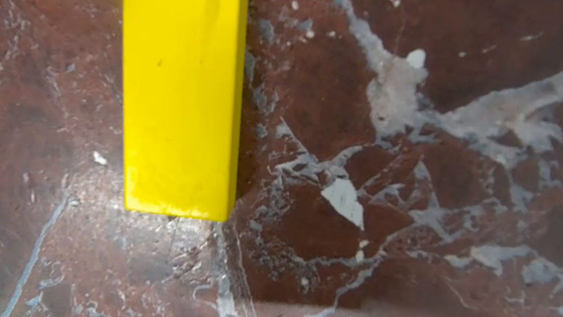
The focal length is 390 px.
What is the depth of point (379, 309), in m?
0.127
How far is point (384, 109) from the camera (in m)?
0.113
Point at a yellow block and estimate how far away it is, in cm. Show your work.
Location: (184, 9)
Edge pixels: (124, 90), (240, 98)
Apparent size = sqrt((240 - 124)^2 + (98 - 90)^2) = 116 px
True size: about 3.1 cm
Distance = focal length * true size / apparent size = 390 * 3.1 / 116 = 10.4 cm
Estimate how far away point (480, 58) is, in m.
0.107
